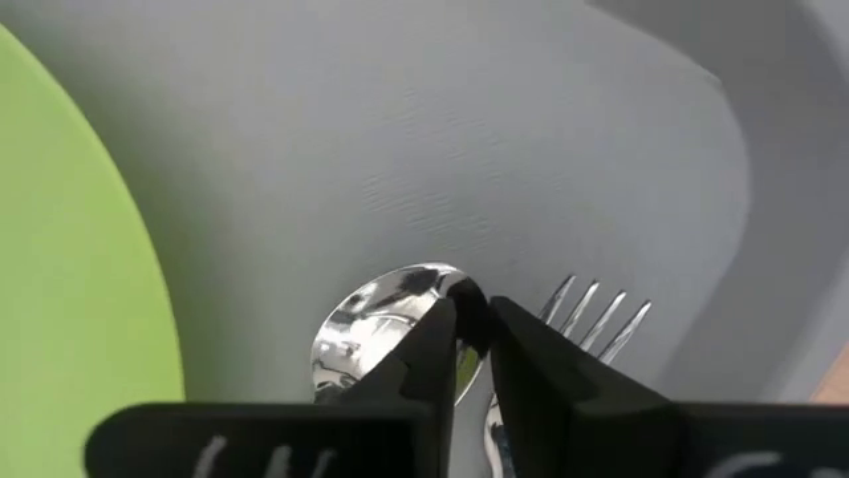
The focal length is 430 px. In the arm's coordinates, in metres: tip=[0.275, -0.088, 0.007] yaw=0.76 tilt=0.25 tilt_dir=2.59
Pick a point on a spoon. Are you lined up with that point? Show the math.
Spoon: at (381, 311)
Going straight down, the gripper lands at: (467, 303)
Error right in the image ~ -0.024 m
Error up in the image ~ -0.003 m
Image right, in the arm's axes = (cos(yaw), sin(yaw)) = (cos(0.76), sin(0.76)) = (0.725, 0.689)
Image up, in the arm's axes = (-sin(yaw), cos(yaw)) = (-0.689, 0.725)
Move = error right * image right + error up * image up = -0.024 * (0.725, 0.689) + (-0.003) * (-0.689, 0.725) = (-0.015, -0.019) m
Goal = tip + move = (0.275, -0.088) + (-0.015, -0.019) = (0.260, -0.107) m
Distance to move = sqrt((-0.015)**2 + (-0.019)**2) = 0.024 m
Lined up (within 0.02 m)? 0.024 >= 0.02, so no
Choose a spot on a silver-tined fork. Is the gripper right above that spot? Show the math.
Silver-tined fork: at (496, 446)
Going straight down, the gripper lands at: (467, 303)
Error right in the image ~ 0.010 m
Error up in the image ~ -0.044 m
Image right, in the arm's axes = (cos(yaw), sin(yaw)) = (cos(0.76), sin(0.76)) = (0.725, 0.689)
Image up, in the arm's axes = (-sin(yaw), cos(yaw)) = (-0.689, 0.725)
Move = error right * image right + error up * image up = 0.010 * (0.725, 0.689) + (-0.044) * (-0.689, 0.725) = (0.038, -0.025) m
Goal = tip + move = (0.275, -0.088) + (0.038, -0.025) = (0.313, -0.113) m
Distance to move = sqrt(0.038**2 + (-0.025)**2) = 0.045 m
Lined up (within 0.02 m)? 0.045 >= 0.02, so no
